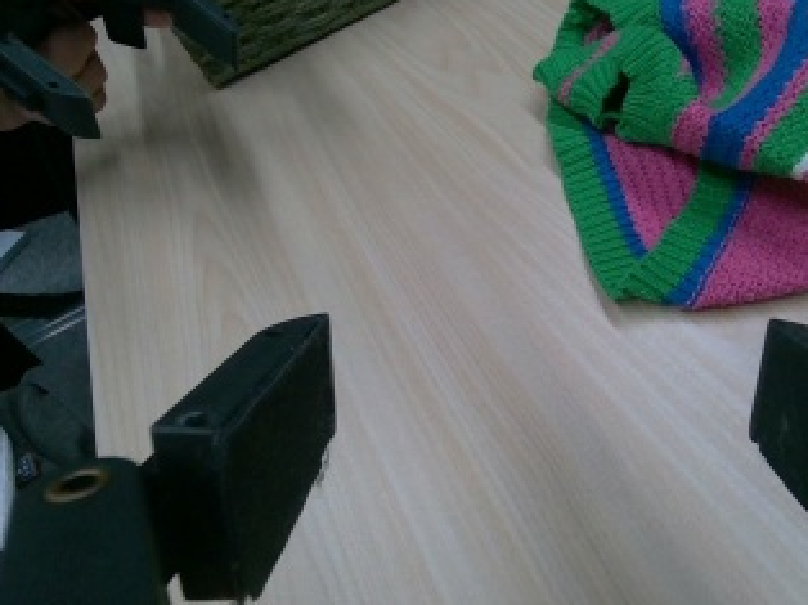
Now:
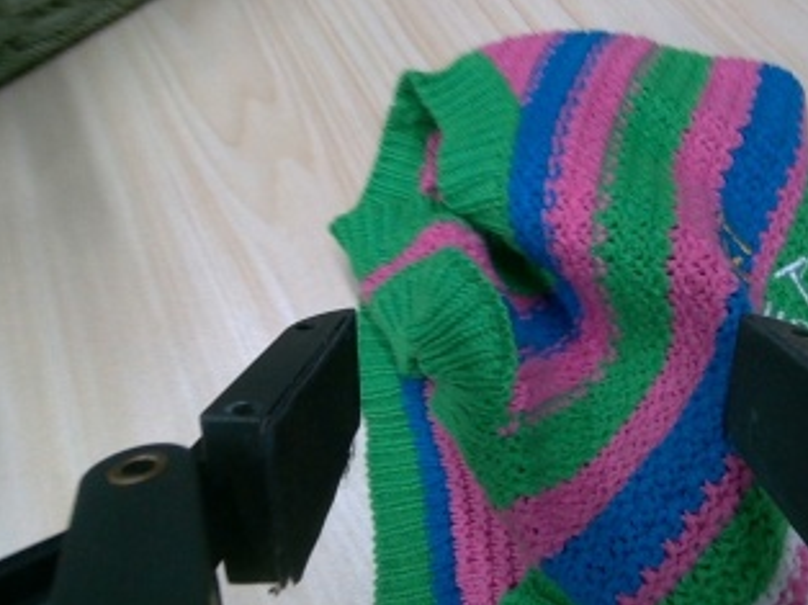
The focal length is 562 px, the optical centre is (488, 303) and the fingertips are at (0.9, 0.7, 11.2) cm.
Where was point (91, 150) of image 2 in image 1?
[339, 87]
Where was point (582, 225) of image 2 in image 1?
[706, 4]
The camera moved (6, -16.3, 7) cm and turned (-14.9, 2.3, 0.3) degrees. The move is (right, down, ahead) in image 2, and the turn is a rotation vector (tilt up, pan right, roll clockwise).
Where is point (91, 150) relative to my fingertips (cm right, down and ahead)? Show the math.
Same point in image 1: (339, 87)
Lens distortion: small
Without the rotation = (339, 87) rotated by (14.9, -2.3, -0.3) degrees = (288, -108)
Disparity in y = -108 - 150 = -258 px
Pixels from centre = -108 - 303 = -411 px
Depth = (focal length * move down - pixels from centre * move ahead) / disparity = (562 * (-16.3) - (-411) * 7) / (-258) = (-9160.6 - (-2877)) / (-258) = -6283.6 / (-258) = 24.4 cm
Right of the camera ~ -17.5 cm
Down from the camera ~ -6.7 cm
From the fingertips = (right, down, depth) - fingertips = (-17.5, -6.7, 24.4) - (0.9, 0.7, 11.2) = (-18.4, -7.4, 13.2) cm
Between the fingers? no
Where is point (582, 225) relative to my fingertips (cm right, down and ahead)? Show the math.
Same point in image 1: (706, 4)
Lens distortion: small
Without the rotation = (706, 4) rotated by (14.9, -2.3, -0.3) degrees = (719, -213)
Disparity in y = -213 - 225 = -438 px
Pixels from centre = -213 - 303 = -516 px
Depth = (focal length * move down - pixels from centre * move ahead) / disparity = (562 * (-16.3) - (-516) * 7) / (-438) = (-9160.6 - (-3612)) / (-438) = -5548.6 / (-438) = 12.7 cm
Right of the camera = (x - centre x) * depth / focal length = (582 - 488) * 12.7 / 562 = 2.1 cm
Down from the camera = (y - centre y) * depth / focal length = (225 - 303) * 12.7 / 562 = -1.8 cm
From the fingertips = (right, down, depth) - fingertips = (2.1, -1.8, 12.7) - (0.9, 0.7, 11.2) = (1.2, -2.5, 1.5) cm
Between the fingers? no
